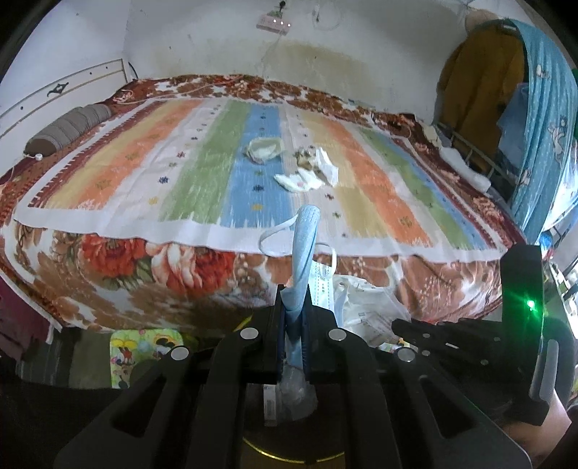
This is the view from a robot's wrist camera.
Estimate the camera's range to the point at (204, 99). 810 millimeters
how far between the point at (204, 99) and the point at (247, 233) 865 millimeters
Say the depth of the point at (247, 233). 321 millimeters
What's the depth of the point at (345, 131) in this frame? 851 millimeters
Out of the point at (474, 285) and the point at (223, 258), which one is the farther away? the point at (474, 285)
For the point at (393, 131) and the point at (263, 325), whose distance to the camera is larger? the point at (393, 131)
